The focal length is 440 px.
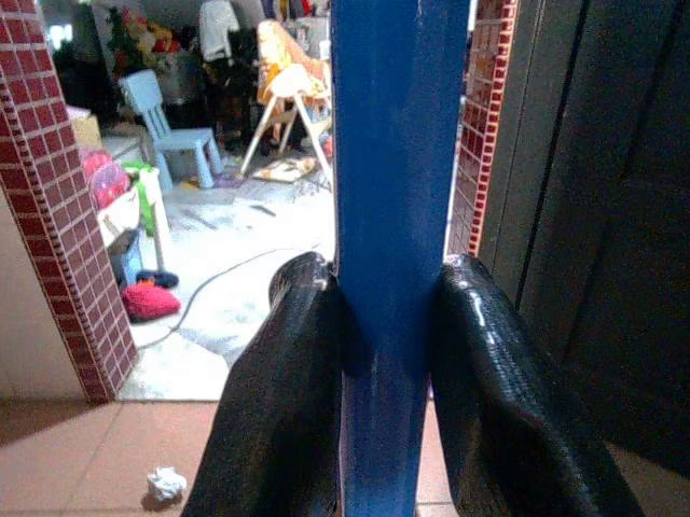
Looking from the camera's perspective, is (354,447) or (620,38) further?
(620,38)

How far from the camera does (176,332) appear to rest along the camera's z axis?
1.392m

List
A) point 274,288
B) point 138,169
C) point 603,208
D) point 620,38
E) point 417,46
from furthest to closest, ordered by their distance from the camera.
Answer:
point 138,169 > point 603,208 > point 620,38 > point 274,288 > point 417,46

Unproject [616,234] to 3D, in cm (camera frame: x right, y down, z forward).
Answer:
(52.6, -3.7, 85.2)

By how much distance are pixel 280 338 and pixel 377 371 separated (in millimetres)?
28

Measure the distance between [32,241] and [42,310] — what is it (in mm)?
186

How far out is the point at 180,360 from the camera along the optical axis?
1283 mm

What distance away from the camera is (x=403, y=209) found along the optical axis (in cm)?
7.2

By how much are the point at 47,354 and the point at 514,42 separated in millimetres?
1256

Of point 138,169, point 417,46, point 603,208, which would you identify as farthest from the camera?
point 138,169

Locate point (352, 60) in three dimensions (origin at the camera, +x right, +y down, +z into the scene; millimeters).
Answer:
(1, -29, 66)

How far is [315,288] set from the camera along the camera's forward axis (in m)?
0.080

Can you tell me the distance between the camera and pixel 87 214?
3.486 ft

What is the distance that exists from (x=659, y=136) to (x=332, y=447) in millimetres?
908

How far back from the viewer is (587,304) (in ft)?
3.055

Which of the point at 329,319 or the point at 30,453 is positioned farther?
the point at 30,453

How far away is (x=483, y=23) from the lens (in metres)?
0.867

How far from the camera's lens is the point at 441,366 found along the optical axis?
0.274 ft

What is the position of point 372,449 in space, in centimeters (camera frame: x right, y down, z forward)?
(0.6, 4.6, 10.1)

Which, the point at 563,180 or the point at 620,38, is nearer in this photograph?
the point at 620,38

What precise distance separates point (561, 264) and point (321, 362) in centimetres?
97.8

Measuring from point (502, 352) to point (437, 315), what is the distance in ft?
0.071

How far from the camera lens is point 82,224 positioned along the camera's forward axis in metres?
1.035
